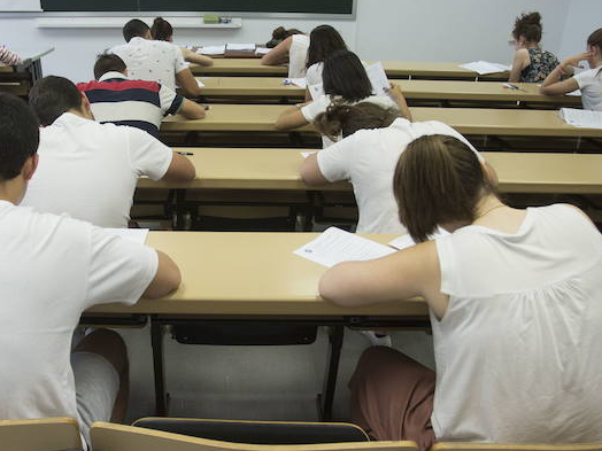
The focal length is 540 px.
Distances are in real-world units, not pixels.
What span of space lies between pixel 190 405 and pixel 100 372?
728 millimetres

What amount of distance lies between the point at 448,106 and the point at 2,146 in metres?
3.57

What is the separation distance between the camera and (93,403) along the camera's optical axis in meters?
1.27

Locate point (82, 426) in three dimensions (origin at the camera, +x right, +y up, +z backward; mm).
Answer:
(-503, -464, -1188)

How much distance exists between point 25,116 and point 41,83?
37.8 inches

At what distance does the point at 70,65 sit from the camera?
6737 mm

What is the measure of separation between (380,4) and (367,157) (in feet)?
18.7

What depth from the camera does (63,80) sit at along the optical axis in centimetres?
196

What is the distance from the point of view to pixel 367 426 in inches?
57.2

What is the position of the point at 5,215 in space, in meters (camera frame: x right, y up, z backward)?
(-0.58, 0.02, -0.99)

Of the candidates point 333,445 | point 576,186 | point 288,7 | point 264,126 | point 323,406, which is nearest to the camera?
point 333,445

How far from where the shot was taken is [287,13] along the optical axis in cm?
688

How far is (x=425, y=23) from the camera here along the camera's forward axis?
23.6ft

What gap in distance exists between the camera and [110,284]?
1086 mm

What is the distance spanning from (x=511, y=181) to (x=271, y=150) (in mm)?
992

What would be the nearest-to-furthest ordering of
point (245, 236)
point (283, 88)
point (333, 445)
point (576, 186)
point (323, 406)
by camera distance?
point (333, 445), point (245, 236), point (323, 406), point (576, 186), point (283, 88)

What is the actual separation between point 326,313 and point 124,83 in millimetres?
1695

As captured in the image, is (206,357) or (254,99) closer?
(206,357)

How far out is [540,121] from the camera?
3370mm

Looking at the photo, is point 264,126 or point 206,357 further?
point 264,126

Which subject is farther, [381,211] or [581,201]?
[581,201]

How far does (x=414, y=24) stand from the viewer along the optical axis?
23.5 ft

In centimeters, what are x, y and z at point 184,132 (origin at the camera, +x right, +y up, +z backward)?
(-67, 53, -306)
